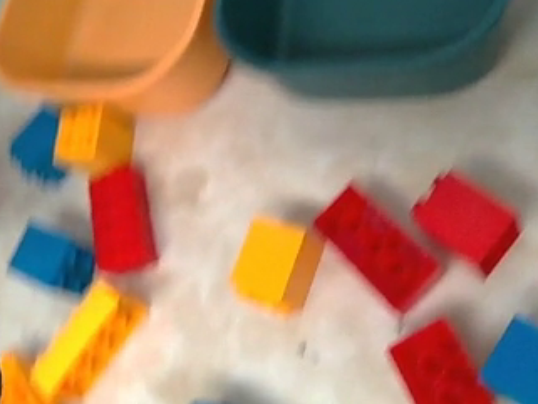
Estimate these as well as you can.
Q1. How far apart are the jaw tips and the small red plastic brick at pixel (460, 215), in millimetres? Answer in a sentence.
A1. The small red plastic brick at pixel (460, 215) lies roughly 235 millimetres from the fingertips.

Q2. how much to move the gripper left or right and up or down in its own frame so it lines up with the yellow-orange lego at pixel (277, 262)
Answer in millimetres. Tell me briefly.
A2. Go 1 millimetre left and 145 millimetres down.

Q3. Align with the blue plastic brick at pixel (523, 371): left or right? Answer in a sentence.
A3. Compared with the jaws, the blue plastic brick at pixel (523, 371) is off to the right.

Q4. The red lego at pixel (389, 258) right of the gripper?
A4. yes

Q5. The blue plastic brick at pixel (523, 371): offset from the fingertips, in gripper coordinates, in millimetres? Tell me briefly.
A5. Go 102 millimetres right, 147 millimetres down and 130 millimetres forward.

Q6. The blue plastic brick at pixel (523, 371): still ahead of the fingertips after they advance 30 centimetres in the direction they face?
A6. no

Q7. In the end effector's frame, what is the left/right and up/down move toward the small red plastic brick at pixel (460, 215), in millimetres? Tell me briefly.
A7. Move the gripper 85 millimetres right and 110 millimetres down.

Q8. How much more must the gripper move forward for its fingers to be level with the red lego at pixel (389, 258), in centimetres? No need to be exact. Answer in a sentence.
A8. The red lego at pixel (389, 258) lies ahead of the gripper tips, along the gripper axis, by 19 centimetres.

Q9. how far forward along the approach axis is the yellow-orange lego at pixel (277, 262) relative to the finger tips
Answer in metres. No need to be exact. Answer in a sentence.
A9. Only counting the approach direction, the yellow-orange lego at pixel (277, 262) is forward of the fingertip plane by 0.20 metres.

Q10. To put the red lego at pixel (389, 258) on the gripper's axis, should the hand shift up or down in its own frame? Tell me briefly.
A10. It's down.

